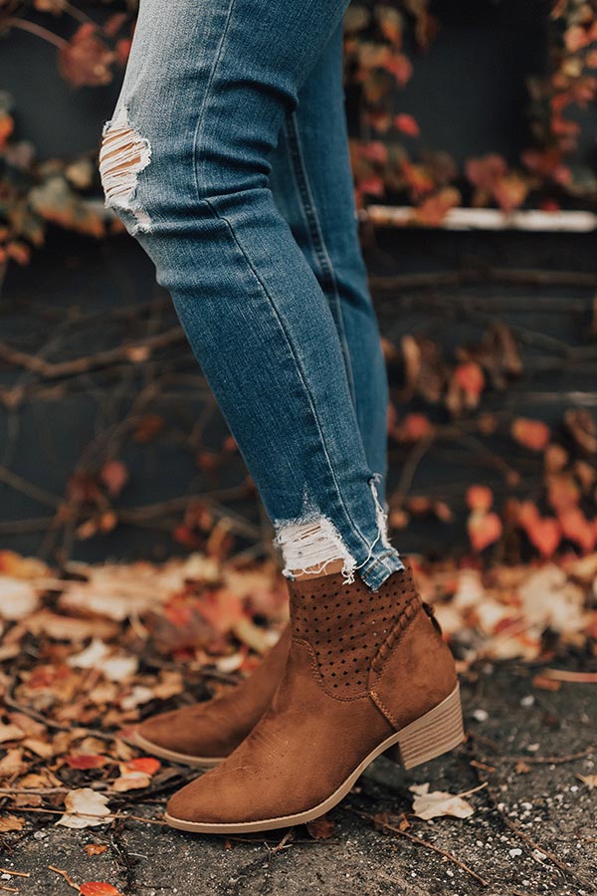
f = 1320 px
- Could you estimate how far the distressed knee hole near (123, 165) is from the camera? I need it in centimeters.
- 105.2 centimeters
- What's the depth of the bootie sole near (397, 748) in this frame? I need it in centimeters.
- 112.8 centimeters
